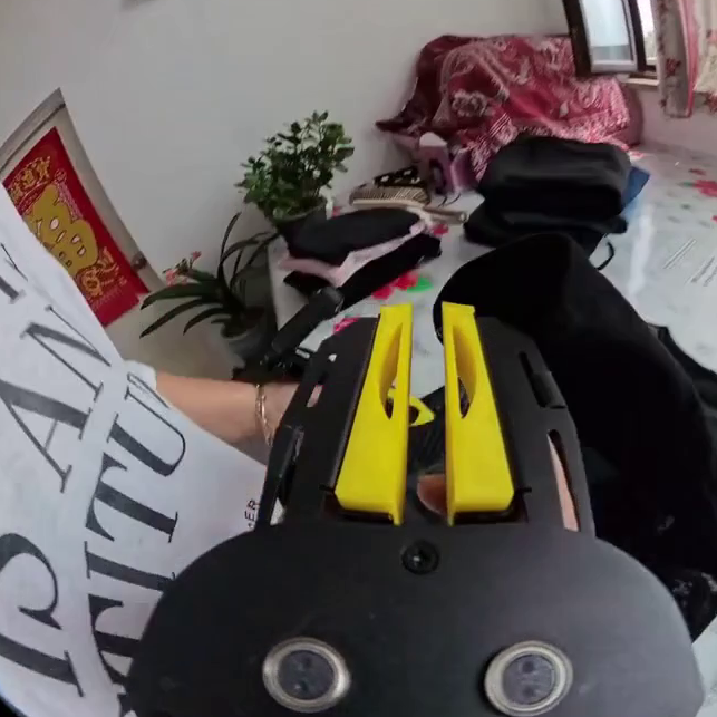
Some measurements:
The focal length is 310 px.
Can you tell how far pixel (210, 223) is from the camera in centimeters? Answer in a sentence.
The z-distance from the camera to pixel (210, 223) is 123.7 cm.
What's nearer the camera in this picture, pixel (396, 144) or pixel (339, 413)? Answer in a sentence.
Of pixel (339, 413) and pixel (396, 144), the one nearer the lens is pixel (339, 413).
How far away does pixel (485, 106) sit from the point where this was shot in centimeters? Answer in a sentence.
The z-distance from the camera to pixel (485, 106) is 85.0 cm.
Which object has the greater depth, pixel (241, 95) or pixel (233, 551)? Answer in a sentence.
Between pixel (233, 551) and pixel (241, 95), the one that lies farther from the camera is pixel (241, 95).
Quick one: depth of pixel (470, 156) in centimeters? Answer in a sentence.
The distance from the camera to pixel (470, 156) is 91.7 cm.
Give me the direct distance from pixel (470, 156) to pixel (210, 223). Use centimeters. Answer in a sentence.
The 3D distance between pixel (470, 156) and pixel (210, 223) comes to 111.9 cm.
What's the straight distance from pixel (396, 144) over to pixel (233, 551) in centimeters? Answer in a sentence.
The Euclidean distance from pixel (396, 144) to pixel (233, 551) measures 158.1 cm.
